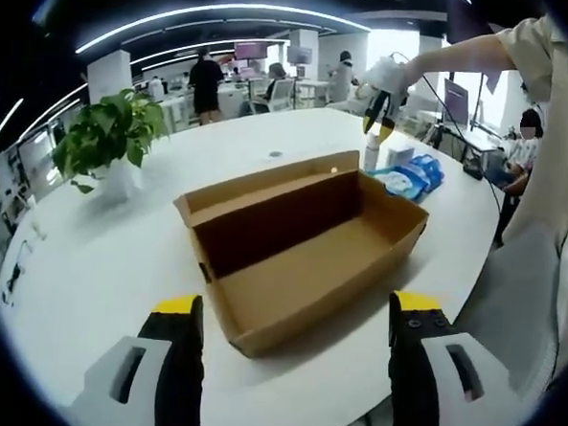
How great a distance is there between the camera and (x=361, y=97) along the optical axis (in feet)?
8.140

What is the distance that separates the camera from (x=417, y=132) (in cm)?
206.6

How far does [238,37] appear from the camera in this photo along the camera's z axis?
4.320 metres

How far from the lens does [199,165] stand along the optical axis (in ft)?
1.874

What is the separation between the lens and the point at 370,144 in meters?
0.432

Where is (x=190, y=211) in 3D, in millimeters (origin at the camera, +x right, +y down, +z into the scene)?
(-184, -3, 366)

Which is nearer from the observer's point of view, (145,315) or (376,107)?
(145,315)

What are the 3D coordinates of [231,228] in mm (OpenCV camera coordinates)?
(-71, 21, 267)

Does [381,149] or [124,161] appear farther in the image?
[381,149]

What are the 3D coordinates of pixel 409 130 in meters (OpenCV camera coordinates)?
(1.694, -1.117, 2.197)

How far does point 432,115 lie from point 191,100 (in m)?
3.183

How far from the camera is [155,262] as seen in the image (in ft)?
0.970

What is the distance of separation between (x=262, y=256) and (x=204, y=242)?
0.312 feet

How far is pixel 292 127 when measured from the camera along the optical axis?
2.697ft

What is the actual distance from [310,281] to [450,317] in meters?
0.229

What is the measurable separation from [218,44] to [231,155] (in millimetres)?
6425

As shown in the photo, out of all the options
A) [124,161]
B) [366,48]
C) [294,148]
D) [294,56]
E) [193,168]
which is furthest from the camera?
[366,48]

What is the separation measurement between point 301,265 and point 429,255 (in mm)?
232

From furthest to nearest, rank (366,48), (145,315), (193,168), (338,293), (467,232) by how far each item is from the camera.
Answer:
(366,48) > (193,168) > (467,232) > (145,315) > (338,293)

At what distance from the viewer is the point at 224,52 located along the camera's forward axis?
4.570 meters

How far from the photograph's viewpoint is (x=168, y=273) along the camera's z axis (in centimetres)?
28.1

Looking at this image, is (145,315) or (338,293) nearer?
(338,293)

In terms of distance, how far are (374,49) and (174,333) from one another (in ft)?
20.118
